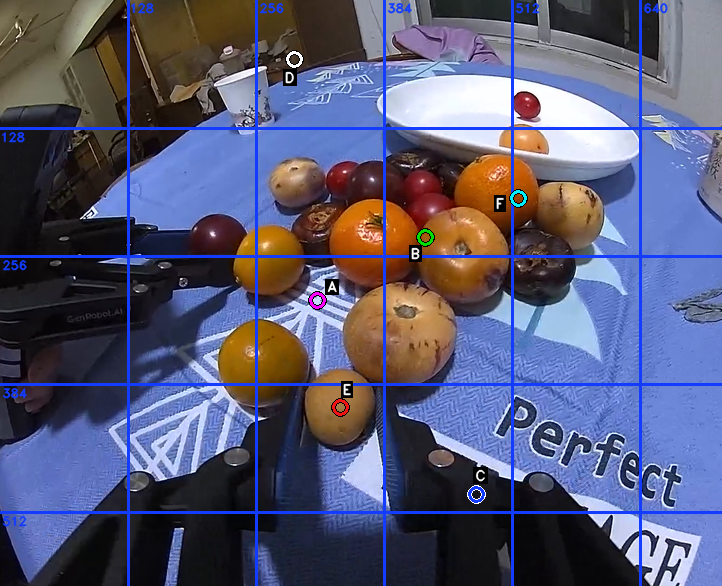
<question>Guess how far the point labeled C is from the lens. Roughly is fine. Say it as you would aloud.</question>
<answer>six centimetres</answer>
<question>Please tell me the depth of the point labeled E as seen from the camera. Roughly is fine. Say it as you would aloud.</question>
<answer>eleven centimetres</answer>
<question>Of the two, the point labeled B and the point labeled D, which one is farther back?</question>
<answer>the point labeled D</answer>
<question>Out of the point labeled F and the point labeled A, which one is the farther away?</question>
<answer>the point labeled A</answer>
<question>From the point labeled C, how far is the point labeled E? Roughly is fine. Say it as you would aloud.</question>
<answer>six centimetres</answer>
